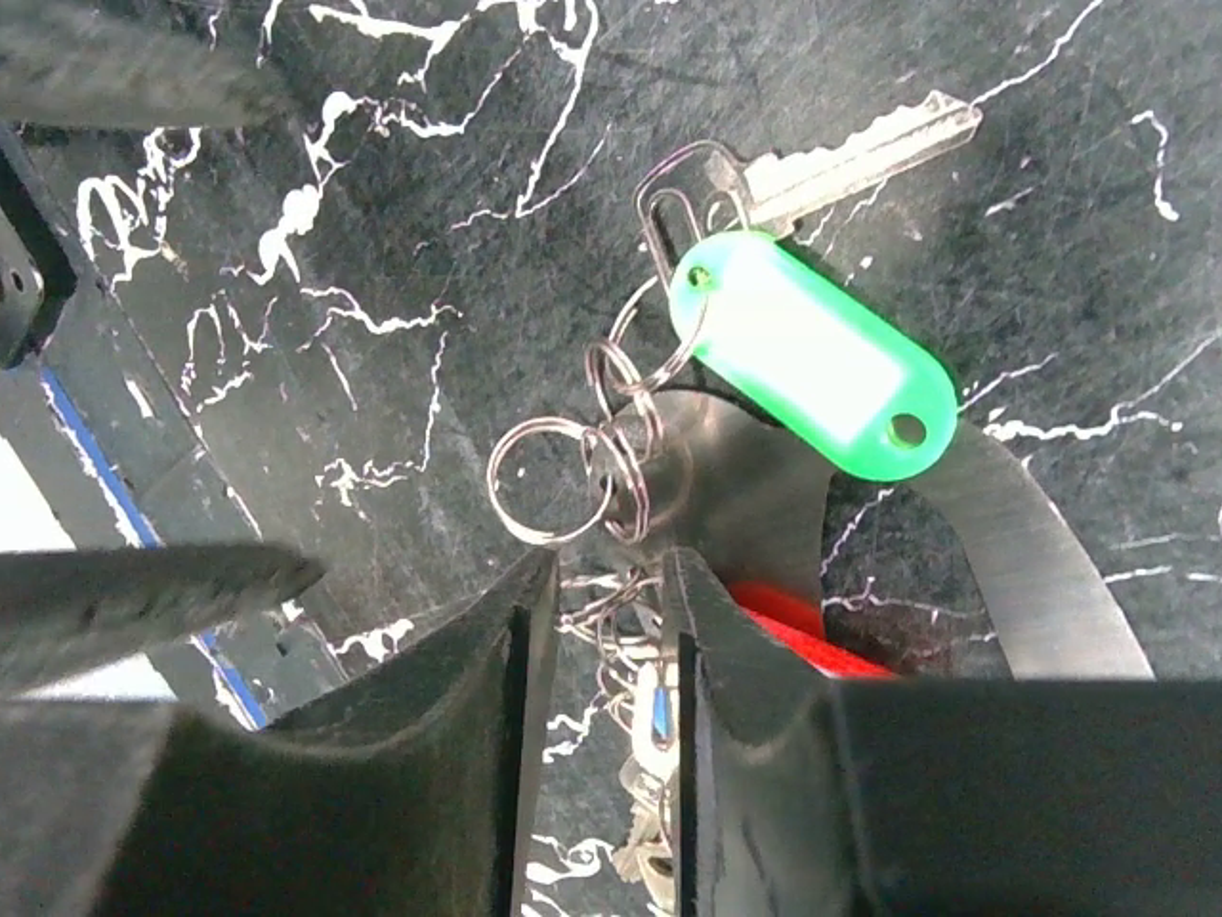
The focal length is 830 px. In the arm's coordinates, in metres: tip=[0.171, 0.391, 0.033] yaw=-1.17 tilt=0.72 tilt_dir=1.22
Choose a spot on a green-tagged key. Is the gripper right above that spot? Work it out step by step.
Green-tagged key: at (858, 390)
Going straight down, the gripper lands at: (645, 533)
Offset right in the picture ≈ 0.041 m
Offset up in the picture ≈ 0.037 m
Picture right, in the arm's axes = (cos(yaw), sin(yaw)) = (cos(-1.17), sin(-1.17)) = (0.390, -0.921)
Picture up, in the arm's axes = (-sin(yaw), cos(yaw)) = (0.921, 0.390)
Move = offset right * picture right + offset up * picture up = 0.041 * (0.390, -0.921) + 0.037 * (0.921, 0.390) = (0.050, -0.023) m
Target = tip + move = (0.171, 0.391) + (0.050, -0.023) = (0.221, 0.368) m
Distance to move = sqrt(0.050^2 + (-0.023)^2) = 0.055 m
Lined up (within 0.02 m)? 0.055 >= 0.02, so no
